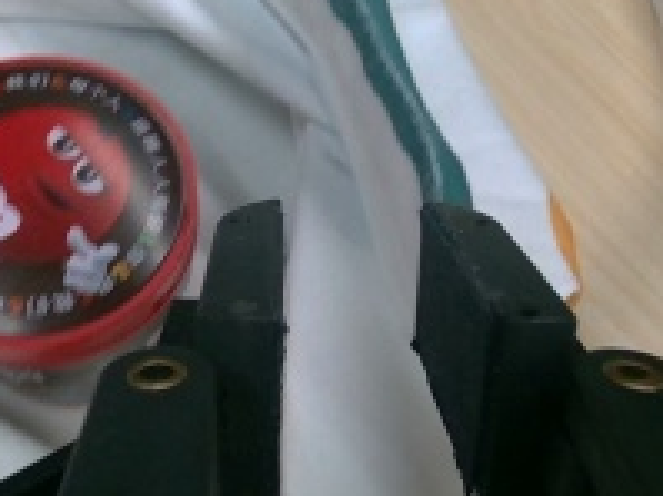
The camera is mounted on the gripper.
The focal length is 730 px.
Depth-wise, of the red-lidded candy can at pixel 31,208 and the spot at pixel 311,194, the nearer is the red-lidded candy can at pixel 31,208.
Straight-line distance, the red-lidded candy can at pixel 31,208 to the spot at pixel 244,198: 3.8 inches.
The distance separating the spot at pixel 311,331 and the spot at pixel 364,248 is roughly 1.0 inches.
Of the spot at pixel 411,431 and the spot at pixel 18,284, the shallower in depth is the spot at pixel 18,284.
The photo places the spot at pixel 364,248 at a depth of 7.1 inches.
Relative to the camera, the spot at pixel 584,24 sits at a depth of 11.3 inches.
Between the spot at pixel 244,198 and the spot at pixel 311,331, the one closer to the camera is the spot at pixel 311,331.
